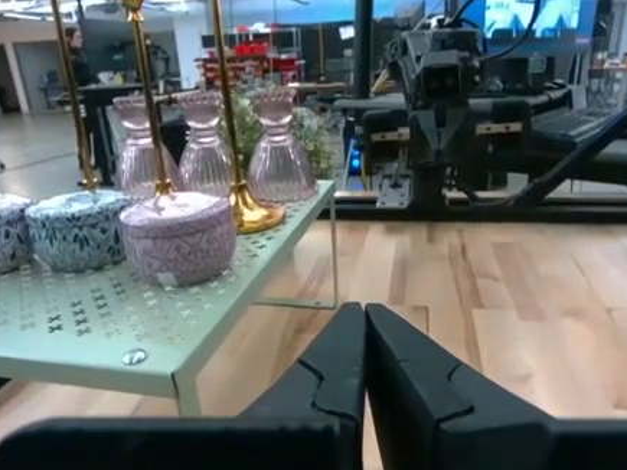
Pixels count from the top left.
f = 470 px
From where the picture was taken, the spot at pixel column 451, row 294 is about 50 centimeters away.
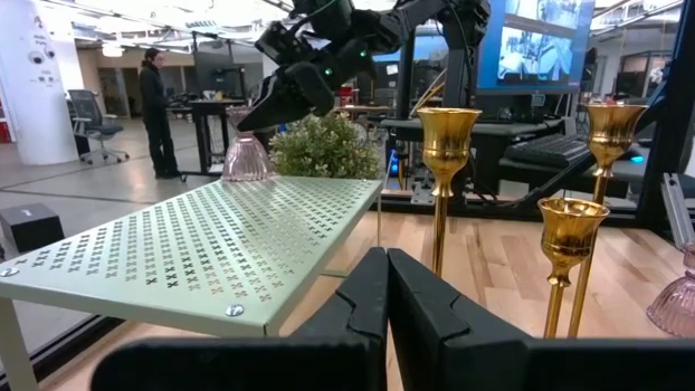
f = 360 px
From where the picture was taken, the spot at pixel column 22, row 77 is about 387 centimeters away.
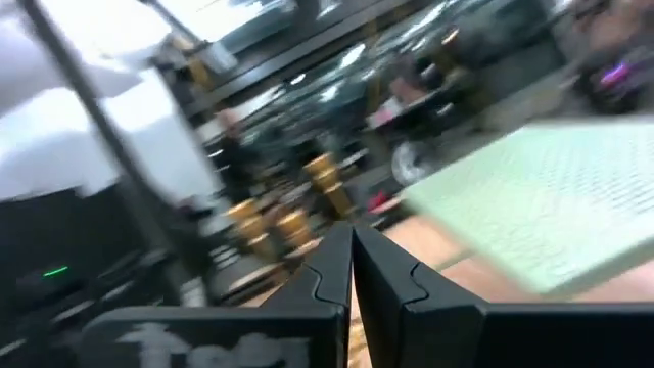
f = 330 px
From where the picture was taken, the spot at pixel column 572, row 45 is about 320 centimeters away.
